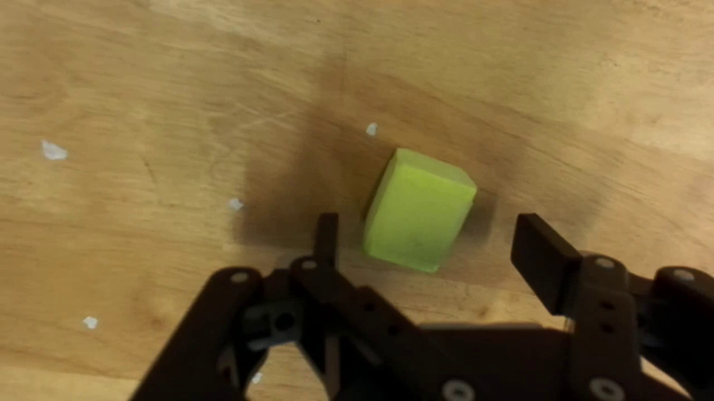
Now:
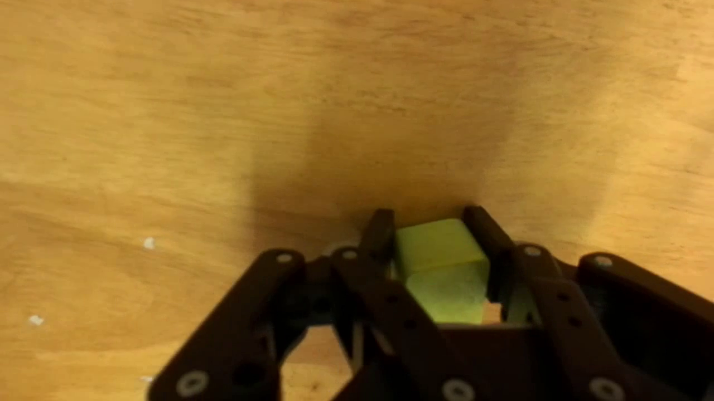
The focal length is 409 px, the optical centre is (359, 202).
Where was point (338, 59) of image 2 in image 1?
out of view
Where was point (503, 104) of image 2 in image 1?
out of view
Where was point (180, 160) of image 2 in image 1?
[433, 40]
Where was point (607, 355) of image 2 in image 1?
on the gripper
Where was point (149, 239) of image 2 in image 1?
[377, 126]
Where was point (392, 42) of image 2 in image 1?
out of view
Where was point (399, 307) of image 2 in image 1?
on the gripper
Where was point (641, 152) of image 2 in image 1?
out of view
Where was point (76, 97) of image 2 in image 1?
out of view
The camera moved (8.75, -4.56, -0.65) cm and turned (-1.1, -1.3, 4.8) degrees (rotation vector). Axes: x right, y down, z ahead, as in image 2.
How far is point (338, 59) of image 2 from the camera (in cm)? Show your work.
Same point in image 1: out of view, so can't triangulate
Depth: about 13.8 cm
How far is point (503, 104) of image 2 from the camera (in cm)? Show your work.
Same point in image 1: out of view, so can't triangulate
Depth: about 15.1 cm
